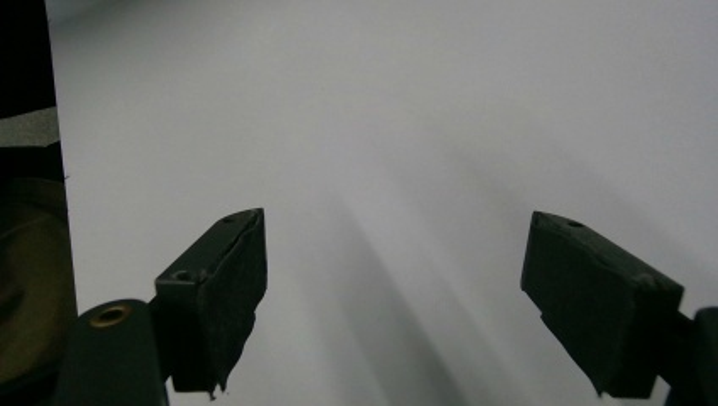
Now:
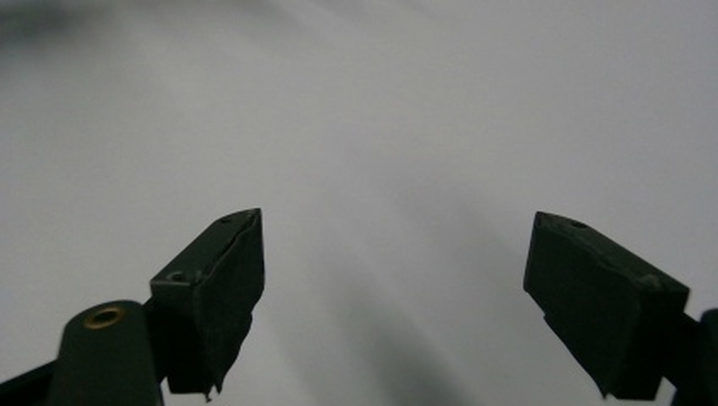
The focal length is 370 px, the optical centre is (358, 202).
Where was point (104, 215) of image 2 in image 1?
[183, 170]
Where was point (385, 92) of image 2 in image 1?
[487, 47]
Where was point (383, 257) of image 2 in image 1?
[477, 243]
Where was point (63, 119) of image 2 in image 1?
[148, 69]
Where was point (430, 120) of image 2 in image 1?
[543, 84]
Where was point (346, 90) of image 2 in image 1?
[440, 44]
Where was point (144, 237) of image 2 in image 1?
[221, 196]
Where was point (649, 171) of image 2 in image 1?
out of view
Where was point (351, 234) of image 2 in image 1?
[440, 212]
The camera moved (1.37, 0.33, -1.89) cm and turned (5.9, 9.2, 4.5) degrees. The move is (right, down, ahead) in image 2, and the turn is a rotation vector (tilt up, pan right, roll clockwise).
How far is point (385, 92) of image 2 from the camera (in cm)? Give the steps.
Match in image 1: (487, 47)
Lens distortion: small
Corrected for the turn = (487, 47) rotated by (-5.9, -9.2, -4.5) degrees = (410, 88)
Shift in x = 410 - 385 = 25 px
Pixels from centre = 410 - 358 = 52 px
Depth = (focal length * move right - pixels from centre * move ahead) / shift = (370 * 1.37 - 52 * (-1.89)) / 25 = (506.9 - (-98.28)) / 25 = 605.18 / 25 = 24.2 cm
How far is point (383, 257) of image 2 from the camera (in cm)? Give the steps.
Match in image 1: (477, 243)
Lens distortion: small
Corrected for the turn = (477, 243) rotated by (-5.9, -9.2, -4.5) degrees = (420, 273)
Shift in x = 420 - 383 = 37 px
Pixels from centre = 420 - 358 = 62 px
Depth = (focal length * move right - pixels from centre * move ahead) / shift = (370 * 1.37 - 62 * (-1.89)) / 37 = (506.9 - (-117.18)) / 37 = 624.08 / 37 = 16.9 cm
